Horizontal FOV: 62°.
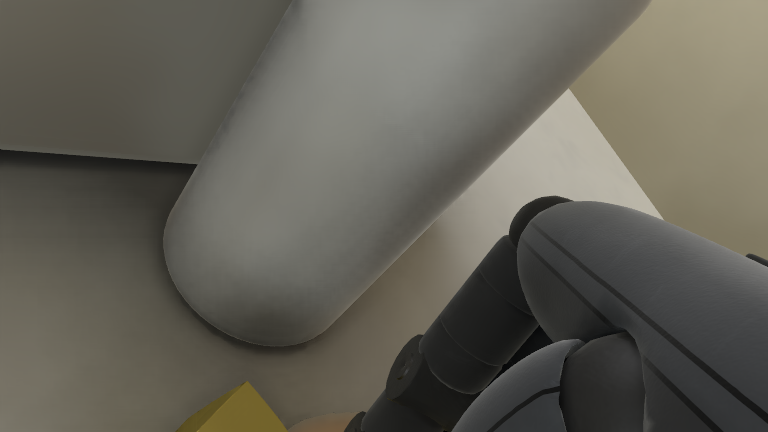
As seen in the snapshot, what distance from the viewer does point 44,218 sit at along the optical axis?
0.203m

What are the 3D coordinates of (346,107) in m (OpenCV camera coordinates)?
(-0.009, -0.026, 0.151)

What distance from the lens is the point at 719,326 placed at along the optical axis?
72mm

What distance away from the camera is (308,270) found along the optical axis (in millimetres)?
186

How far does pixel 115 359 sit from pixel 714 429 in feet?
0.553

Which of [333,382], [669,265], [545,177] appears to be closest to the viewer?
[669,265]

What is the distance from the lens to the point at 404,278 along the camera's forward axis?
0.284 meters

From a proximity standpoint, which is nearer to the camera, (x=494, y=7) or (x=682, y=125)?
(x=494, y=7)

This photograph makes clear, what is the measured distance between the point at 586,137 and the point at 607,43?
388 millimetres

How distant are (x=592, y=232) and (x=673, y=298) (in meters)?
0.027

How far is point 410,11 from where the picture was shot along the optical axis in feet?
0.442

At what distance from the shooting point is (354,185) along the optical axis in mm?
163

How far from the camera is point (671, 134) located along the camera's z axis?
0.738m

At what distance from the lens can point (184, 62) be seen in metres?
0.200

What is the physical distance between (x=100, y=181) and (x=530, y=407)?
7.36 inches

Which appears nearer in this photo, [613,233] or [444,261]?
[613,233]

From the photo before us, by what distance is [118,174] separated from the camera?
0.756 ft

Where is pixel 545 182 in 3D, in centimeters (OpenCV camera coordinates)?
(10.7, -2.2, 42.3)

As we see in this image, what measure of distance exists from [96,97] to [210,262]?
0.204ft

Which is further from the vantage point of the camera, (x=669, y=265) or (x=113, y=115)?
(x=113, y=115)

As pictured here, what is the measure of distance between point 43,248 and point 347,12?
124mm

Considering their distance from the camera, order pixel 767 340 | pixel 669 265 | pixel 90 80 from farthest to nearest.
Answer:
pixel 90 80, pixel 669 265, pixel 767 340

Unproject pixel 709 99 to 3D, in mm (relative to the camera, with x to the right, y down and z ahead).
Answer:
(360, -129, 707)
